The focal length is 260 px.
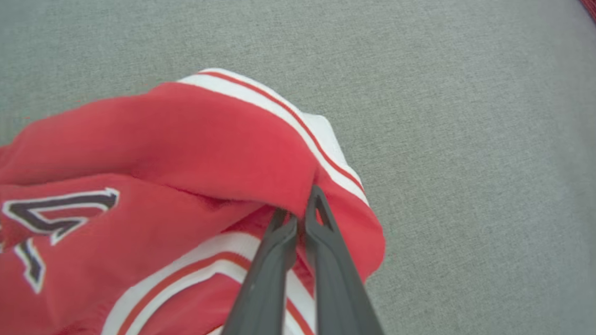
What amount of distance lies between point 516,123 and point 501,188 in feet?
0.20

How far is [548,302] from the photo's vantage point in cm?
19.5

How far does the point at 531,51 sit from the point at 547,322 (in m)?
0.24

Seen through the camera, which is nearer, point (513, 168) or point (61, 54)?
point (61, 54)

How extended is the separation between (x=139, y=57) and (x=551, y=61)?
0.36m

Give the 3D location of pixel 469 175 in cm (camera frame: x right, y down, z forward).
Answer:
(13.0, 0.6, 19.2)

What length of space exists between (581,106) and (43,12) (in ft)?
1.53

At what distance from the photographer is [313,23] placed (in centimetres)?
20.1

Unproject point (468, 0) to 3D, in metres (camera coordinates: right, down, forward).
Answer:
(0.164, -0.161, 0.239)

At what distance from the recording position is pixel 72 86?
162 millimetres

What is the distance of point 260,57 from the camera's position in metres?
0.18

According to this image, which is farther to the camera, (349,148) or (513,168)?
(513,168)

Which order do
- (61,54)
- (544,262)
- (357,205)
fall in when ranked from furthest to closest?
(544,262) > (61,54) > (357,205)

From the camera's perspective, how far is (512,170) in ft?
0.66

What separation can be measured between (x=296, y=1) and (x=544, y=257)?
28.7 centimetres

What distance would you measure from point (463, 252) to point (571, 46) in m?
0.26

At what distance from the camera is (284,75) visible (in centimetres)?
18.4

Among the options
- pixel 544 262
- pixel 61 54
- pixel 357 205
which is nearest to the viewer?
pixel 357 205

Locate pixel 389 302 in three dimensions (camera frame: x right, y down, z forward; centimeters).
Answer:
(6.0, 8.9, 16.7)

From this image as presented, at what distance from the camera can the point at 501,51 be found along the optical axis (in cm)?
22.7

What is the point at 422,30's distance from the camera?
0.712 ft

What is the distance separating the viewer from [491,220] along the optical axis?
190 mm
